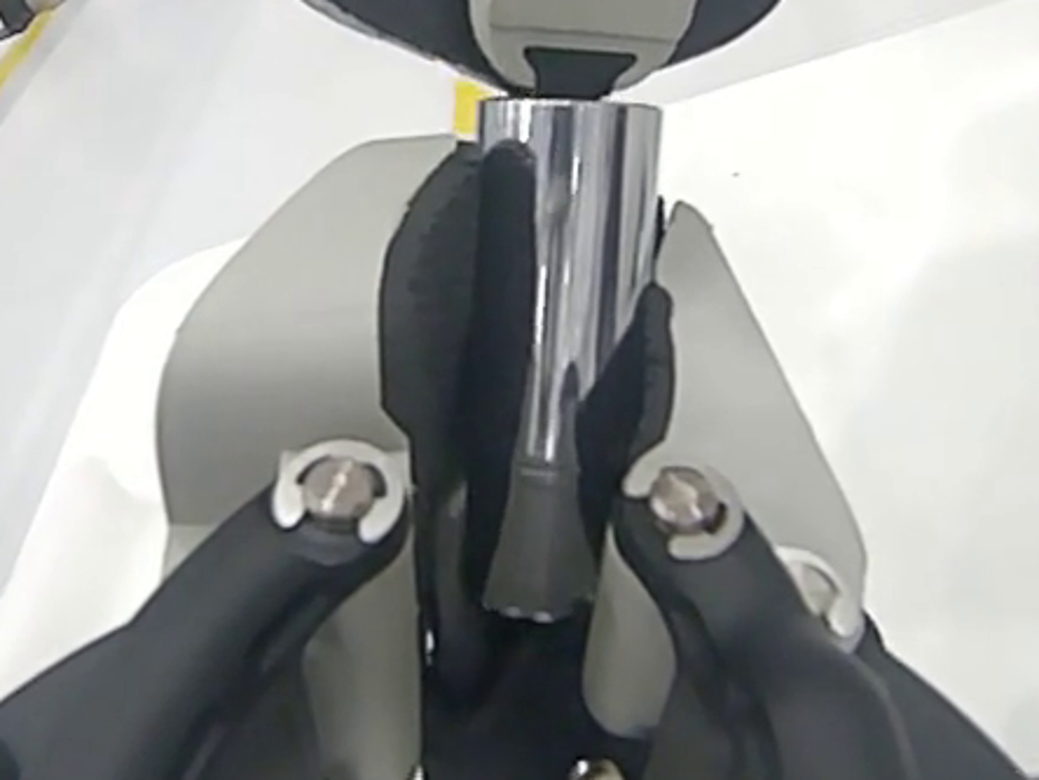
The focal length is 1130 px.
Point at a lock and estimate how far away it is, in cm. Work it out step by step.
Position in the image: (560, 317)
Edges: (570, 101), (573, 614)
Size in pixels = sqrt((573 - 570)**2 + (614 - 101)**2) = 513 px
Actual size ~ 4.8 cm
Distance = focal length * actual size / size in pixels = 1130 * 4.8 / 513 = 10.6 cm
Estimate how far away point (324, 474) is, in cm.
8.3
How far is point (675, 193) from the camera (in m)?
0.578
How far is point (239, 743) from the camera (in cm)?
7.8
